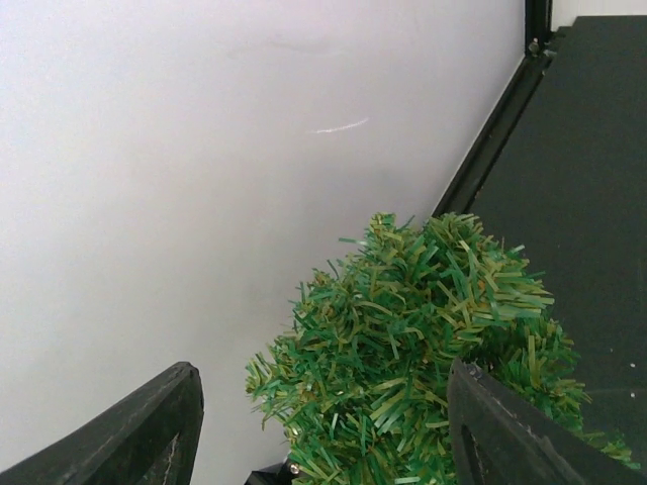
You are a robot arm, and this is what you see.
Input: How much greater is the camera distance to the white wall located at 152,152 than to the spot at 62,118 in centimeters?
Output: Approximately 4.0 centimeters.
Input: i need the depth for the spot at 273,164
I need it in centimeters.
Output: Estimated at 30.7 centimeters.
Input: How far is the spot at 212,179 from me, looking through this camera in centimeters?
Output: Close to 27.0 centimeters.
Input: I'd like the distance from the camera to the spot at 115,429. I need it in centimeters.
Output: I'd estimate 6.1 centimeters.
